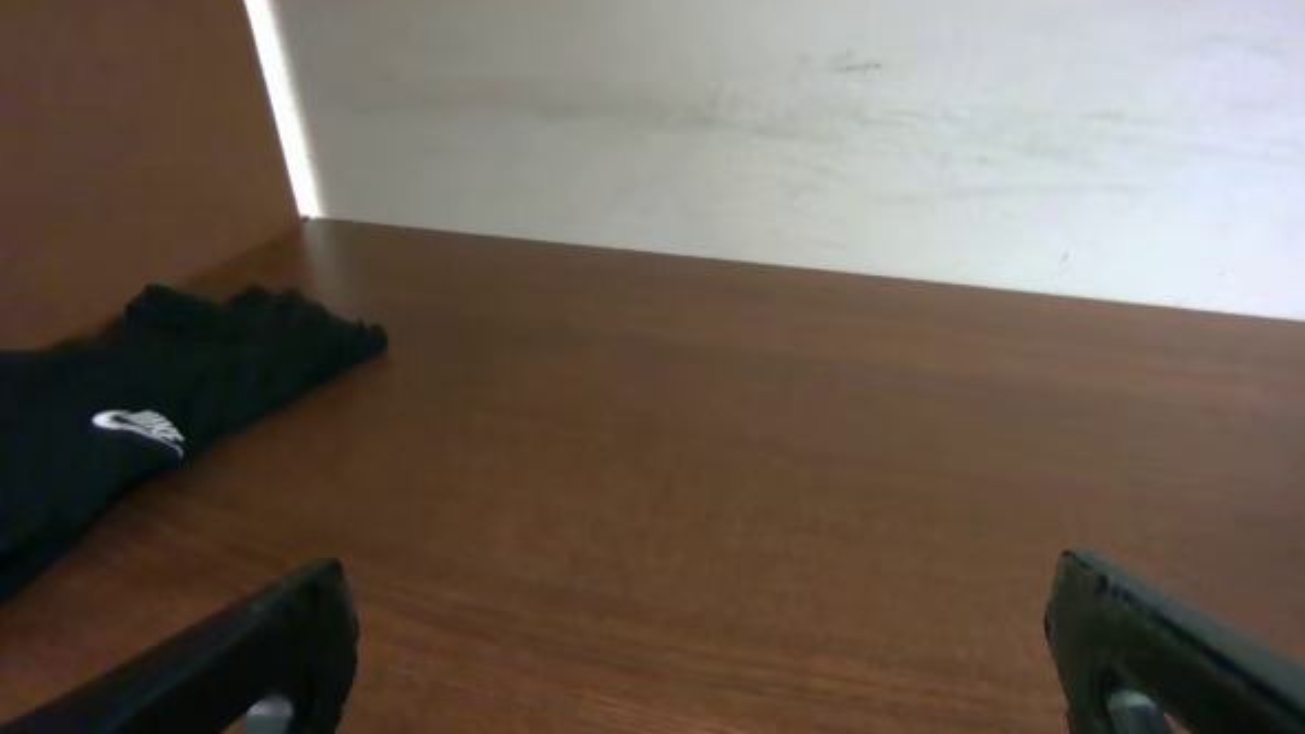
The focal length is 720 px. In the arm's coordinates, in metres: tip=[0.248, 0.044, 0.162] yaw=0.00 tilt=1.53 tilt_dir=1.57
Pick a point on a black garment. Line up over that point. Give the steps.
Black garment: pixel (120, 402)
Going straight down, the gripper lands: below the picture
Offset right in the picture ~ -0.313 m
Offset up in the picture ~ 0.249 m
Picture right, in the arm's axes = (cos(yaw), sin(yaw)) = (cos(0.00), sin(0.00)) = (1.000, 0.000)
Picture up, in the arm's axes = (-sin(yaw), cos(yaw)) = (0.000, 1.000)
Move = offset right * picture right + offset up * picture up = -0.313 * (1.000, 0.000) + 0.249 * (0.000, 1.000) = (-0.313, 0.249) m
Target = tip + move = (0.248, 0.044) + (-0.313, 0.249) = (-0.065, 0.293) m
Length of the move = sqrt((-0.313)**2 + 0.249**2) = 0.400 m
Lined up before moving (within 0.02 m)? 0.400 >= 0.02, so no
